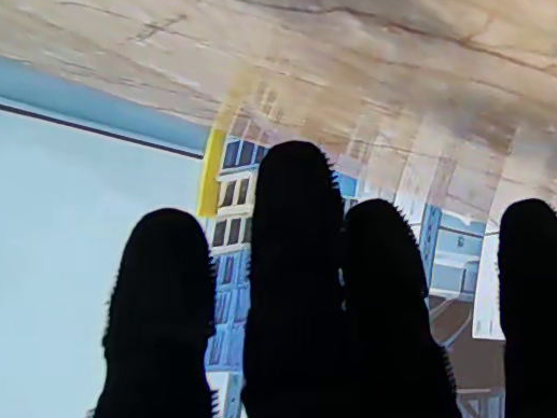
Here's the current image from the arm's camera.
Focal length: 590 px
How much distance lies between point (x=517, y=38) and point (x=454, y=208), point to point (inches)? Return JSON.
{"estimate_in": 15}
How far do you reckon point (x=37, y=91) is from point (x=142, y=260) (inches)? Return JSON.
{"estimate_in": 13}
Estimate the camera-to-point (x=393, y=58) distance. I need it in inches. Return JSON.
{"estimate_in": 7}
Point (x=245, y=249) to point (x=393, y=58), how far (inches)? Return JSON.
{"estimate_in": 12}
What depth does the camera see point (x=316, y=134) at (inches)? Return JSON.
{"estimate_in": 14}
